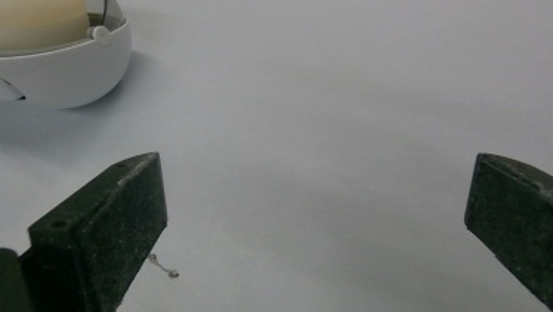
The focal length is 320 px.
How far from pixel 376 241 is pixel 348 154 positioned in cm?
4.5

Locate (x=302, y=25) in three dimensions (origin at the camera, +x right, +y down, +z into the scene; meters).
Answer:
(0.018, -0.089, 0.216)

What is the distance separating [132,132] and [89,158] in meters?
0.03

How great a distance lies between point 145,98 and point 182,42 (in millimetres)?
52

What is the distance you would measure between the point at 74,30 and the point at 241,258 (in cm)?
15.7

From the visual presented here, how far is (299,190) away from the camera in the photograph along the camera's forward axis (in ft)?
0.52

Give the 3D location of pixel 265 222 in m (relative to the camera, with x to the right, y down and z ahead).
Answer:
(-0.005, 0.031, 0.153)

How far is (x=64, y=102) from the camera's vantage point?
0.585 feet

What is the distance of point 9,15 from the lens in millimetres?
164

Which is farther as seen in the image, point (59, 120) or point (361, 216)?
point (59, 120)

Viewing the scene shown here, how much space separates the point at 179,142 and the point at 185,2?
133mm

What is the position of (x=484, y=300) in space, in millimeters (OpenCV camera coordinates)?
(81, 56, 122)

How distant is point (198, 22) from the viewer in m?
0.24

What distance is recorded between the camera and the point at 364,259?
137 millimetres

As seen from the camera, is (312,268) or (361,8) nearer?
(312,268)

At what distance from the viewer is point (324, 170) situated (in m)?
0.16

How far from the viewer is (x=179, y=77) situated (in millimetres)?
212

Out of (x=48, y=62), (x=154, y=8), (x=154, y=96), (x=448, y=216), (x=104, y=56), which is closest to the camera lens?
(x=448, y=216)

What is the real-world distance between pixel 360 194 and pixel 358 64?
8.4 cm

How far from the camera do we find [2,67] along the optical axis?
0.504 ft

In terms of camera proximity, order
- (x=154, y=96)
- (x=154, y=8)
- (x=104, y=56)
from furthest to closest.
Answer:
1. (x=154, y=8)
2. (x=154, y=96)
3. (x=104, y=56)

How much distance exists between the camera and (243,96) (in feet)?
0.64

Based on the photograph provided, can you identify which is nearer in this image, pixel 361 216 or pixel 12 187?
pixel 361 216
